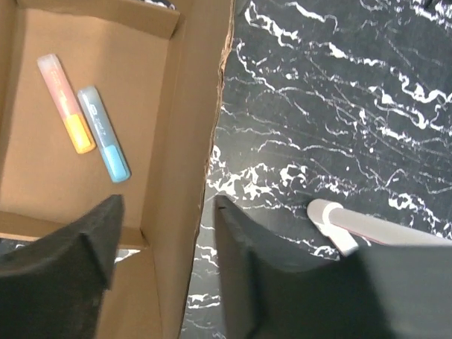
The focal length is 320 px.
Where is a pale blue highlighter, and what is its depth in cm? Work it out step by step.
Pixel: (93, 109)
Edge pixels: (84, 87), (122, 181)
Size in pixels = sqrt((122 - 84)**2 + (181 - 87)**2) = 101 px
Physical size ~ 12.0 cm
Distance from the camera = focal length * physical size / size in pixels = 320 * 12.0 / 101 = 38.0 cm
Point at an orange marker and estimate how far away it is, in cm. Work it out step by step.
Pixel: (49, 65)
Edge pixels: (45, 56), (88, 151)
Size in pixels = sqrt((88 - 45)**2 + (151 - 56)**2) = 104 px
Physical size ~ 11.9 cm
Distance from the camera = focal length * physical size / size in pixels = 320 * 11.9 / 104 = 36.6 cm
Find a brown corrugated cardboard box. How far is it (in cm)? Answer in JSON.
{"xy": [144, 50], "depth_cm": 40.0}
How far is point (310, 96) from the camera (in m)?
0.46
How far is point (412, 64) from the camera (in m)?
0.49
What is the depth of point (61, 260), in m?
0.08
